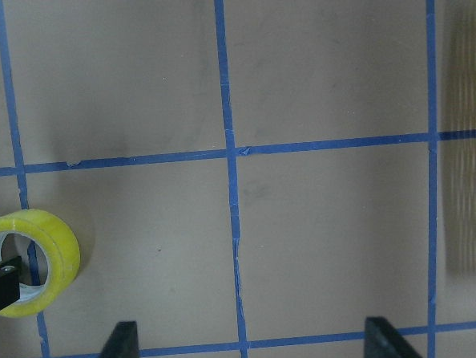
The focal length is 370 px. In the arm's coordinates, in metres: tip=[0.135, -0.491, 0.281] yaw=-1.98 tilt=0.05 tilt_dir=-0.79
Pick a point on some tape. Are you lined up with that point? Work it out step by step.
Tape: at (53, 236)
Going straight down, the gripper lands at: (227, 225)
Gap right in the picture: about -0.189 m
Gap up in the picture: about 0.001 m
Picture right, in the arm's axes = (cos(yaw), sin(yaw)) = (cos(-1.98), sin(-1.98)) = (-0.398, -0.917)
Picture up, in the arm's axes = (-sin(yaw), cos(yaw)) = (0.917, -0.398)
Move = gap right * picture right + gap up * picture up = -0.189 * (-0.398, -0.917) + 0.001 * (0.917, -0.398) = (0.076, 0.173) m
Goal = tip + move = (0.135, -0.491) + (0.076, 0.173) = (0.211, -0.318) m
Length of the move = sqrt(0.076^2 + 0.173^2) = 0.189 m
Lined up (within 0.02 m)? 0.189 >= 0.02, so no
